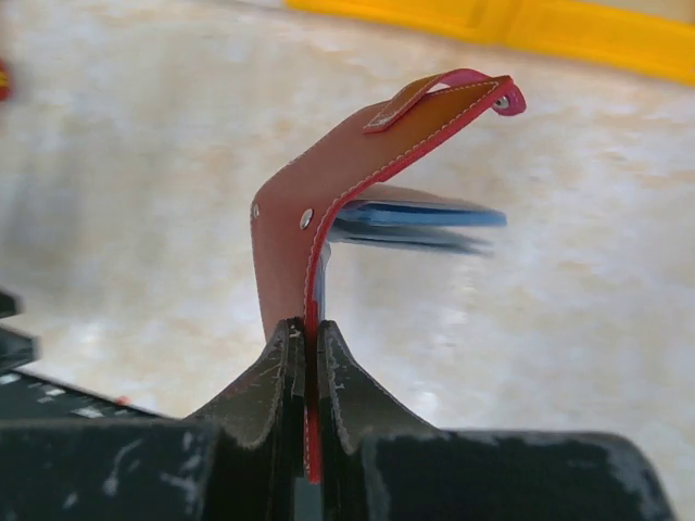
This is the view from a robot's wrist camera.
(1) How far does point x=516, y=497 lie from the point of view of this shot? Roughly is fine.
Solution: 31 millimetres from the camera.
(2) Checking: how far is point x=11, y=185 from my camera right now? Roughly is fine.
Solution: Maybe 299 millimetres.
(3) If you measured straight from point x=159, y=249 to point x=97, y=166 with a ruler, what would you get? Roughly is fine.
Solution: Somewhere around 67 millimetres.
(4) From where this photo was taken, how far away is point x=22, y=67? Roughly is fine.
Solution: The camera is 291 millimetres from point x=22, y=67.
